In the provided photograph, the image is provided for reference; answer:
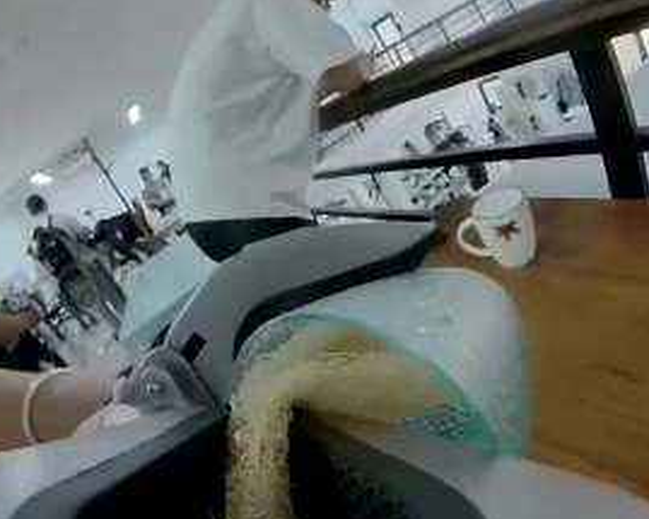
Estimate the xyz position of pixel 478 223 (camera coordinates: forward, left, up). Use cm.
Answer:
(48.7, -21.0, 4.6)

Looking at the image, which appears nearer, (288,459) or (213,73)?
(288,459)

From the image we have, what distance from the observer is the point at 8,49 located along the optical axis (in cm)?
246.0

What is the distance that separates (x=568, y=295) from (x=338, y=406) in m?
0.424

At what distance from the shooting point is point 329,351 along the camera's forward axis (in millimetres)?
104

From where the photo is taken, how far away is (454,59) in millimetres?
586

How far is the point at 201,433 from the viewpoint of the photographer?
85 mm

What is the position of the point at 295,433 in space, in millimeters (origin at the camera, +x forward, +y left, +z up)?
(94, 7, -47)

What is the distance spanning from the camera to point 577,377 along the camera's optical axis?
0.329 metres

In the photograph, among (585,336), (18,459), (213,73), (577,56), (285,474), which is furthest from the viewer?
(213,73)

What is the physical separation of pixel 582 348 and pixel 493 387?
33.1cm

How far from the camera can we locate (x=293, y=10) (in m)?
0.678

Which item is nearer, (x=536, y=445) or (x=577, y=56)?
(x=536, y=445)

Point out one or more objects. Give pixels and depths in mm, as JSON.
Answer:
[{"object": "yellowish fibre scrubber", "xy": [273, 438], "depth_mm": 95}, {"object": "cup", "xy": [457, 346], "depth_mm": 107}]

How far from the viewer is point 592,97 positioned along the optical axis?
46.8 centimetres

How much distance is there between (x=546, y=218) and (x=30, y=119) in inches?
171.45

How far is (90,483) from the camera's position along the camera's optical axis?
0.058 m

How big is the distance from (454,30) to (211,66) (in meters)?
5.297
